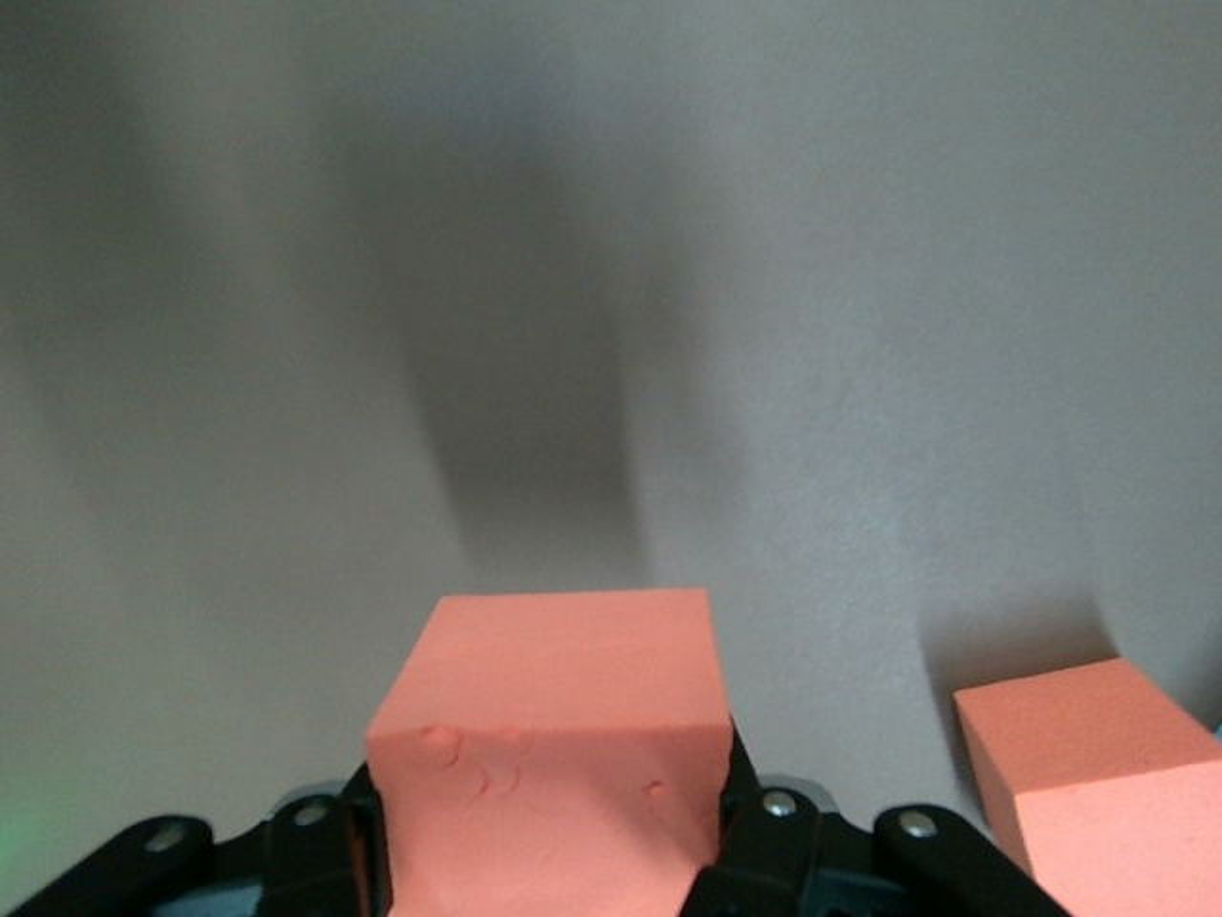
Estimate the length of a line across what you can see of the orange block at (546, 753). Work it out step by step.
Physical span ≈ 5.7 cm
Edge pixels: (367, 753), (728, 753)
Apparent span = 728 − 367 = 361 px
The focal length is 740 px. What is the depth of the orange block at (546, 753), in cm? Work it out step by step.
Distance from the camera = focal length × physical span / apparent span = 740 × 5.7 / 361 = 11.7 cm
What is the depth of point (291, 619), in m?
0.301
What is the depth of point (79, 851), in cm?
34.1
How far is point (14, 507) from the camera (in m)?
0.308
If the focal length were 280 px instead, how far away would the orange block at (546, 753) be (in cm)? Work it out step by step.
Distance from the camera = focal length × physical span / apparent span = 280 × 5.7 / 361 = 4.4 cm
